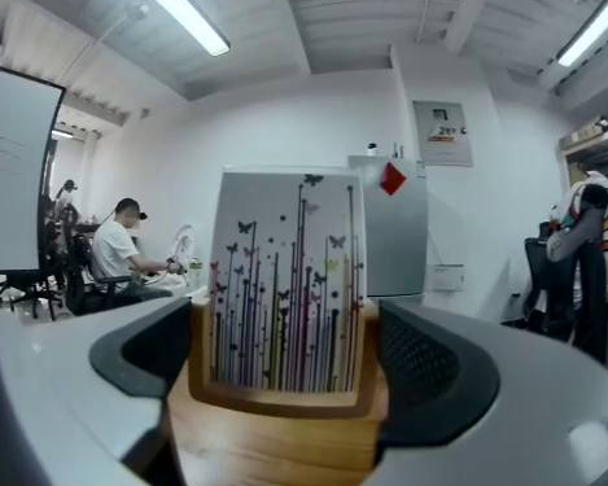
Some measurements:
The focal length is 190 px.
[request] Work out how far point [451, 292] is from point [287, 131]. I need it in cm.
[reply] 215 centimeters
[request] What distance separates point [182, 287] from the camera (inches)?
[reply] 72 inches
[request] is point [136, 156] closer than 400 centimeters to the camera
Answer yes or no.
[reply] yes
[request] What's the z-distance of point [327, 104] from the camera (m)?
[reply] 1.72 meters
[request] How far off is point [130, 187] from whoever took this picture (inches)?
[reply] 94 inches
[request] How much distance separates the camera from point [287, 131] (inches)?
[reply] 72 inches
